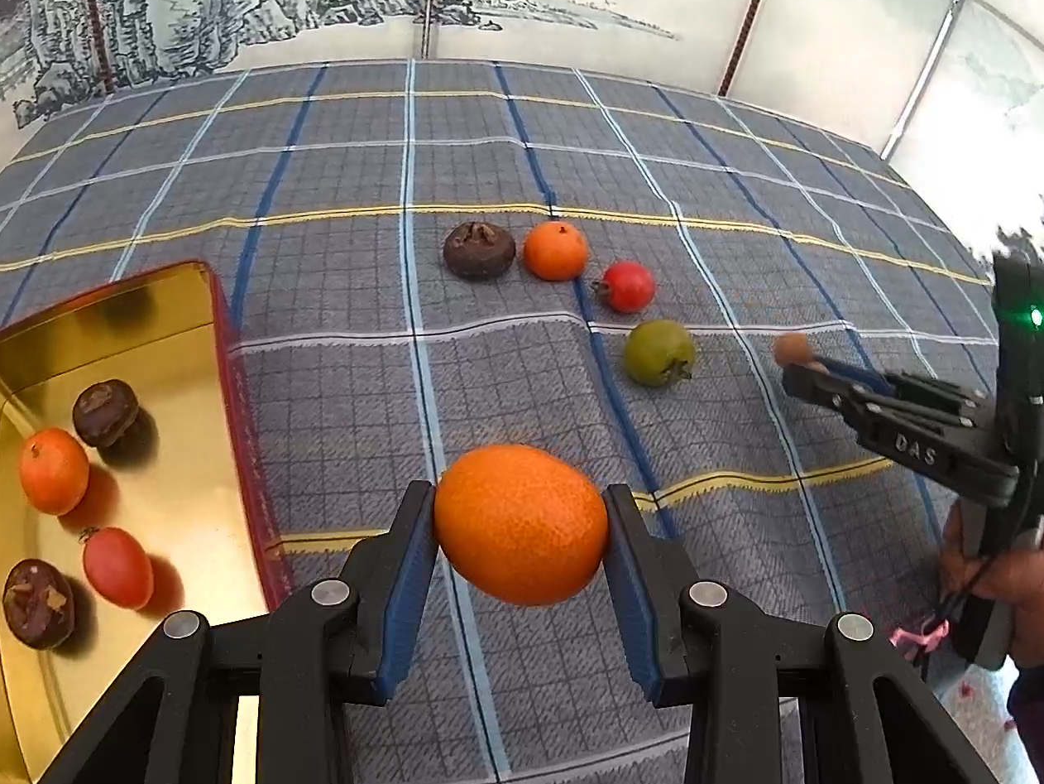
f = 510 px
which one is more distant the dark brown fruit at pixel (480,249) or the large orange at pixel (521,521)
A) the large orange
B) the dark brown fruit
B) the dark brown fruit

Please tell me the depth of the red fruit at pixel (627,286) as seen from the camera.
A) 10 centimeters
B) 29 centimeters
C) 14 centimeters
D) 20 centimeters
B) 29 centimeters

Can the hand, opened 6 centimeters, get around the dark brown fruit at pixel (480,249)?
A) No
B) Yes
B) Yes

